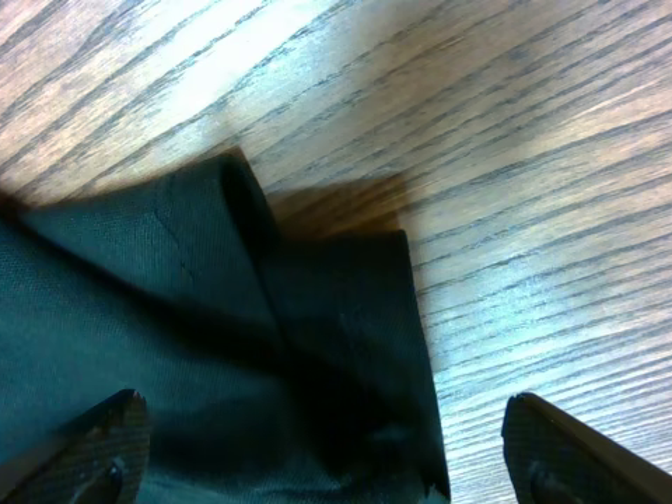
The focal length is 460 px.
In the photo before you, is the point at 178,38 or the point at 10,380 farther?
the point at 10,380

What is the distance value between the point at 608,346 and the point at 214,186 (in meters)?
0.133

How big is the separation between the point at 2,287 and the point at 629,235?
0.189 m

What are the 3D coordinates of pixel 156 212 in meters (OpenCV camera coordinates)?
(-0.052, -0.012, 0.130)

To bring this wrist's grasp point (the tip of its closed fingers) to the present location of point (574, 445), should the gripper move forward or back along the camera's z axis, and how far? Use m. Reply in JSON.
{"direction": "back", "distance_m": 0.025}

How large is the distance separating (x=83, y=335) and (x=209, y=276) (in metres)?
0.048

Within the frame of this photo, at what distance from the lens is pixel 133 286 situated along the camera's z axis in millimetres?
142

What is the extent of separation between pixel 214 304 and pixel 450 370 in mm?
83

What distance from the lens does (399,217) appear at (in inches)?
5.24

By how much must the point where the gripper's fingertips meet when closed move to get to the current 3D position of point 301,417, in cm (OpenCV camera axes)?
(-0.9, 2.0, 5.4)

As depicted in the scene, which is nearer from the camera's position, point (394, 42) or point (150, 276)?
point (394, 42)

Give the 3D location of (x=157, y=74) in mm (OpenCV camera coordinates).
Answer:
(-47, -47, 119)

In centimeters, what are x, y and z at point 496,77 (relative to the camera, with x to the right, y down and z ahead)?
(4.0, -4.3, 11.4)

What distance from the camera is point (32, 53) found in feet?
0.387

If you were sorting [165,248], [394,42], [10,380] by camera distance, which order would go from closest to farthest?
1. [394,42]
2. [165,248]
3. [10,380]

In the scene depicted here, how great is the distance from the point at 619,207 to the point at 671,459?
109 millimetres

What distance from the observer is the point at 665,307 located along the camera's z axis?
0.140 meters

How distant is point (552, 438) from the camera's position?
7.6 cm

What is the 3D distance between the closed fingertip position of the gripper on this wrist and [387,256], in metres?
0.050

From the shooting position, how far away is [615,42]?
108 mm

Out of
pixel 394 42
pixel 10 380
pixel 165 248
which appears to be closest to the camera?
pixel 394 42

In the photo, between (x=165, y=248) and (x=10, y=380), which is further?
(x=10, y=380)

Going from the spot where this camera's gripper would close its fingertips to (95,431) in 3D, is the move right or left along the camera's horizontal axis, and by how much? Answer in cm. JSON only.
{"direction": "left", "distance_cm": 3.7}

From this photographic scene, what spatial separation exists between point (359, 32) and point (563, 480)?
0.103 metres

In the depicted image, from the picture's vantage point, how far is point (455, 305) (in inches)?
5.73

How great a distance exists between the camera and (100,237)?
5.34 inches

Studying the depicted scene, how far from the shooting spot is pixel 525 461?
0.086 metres
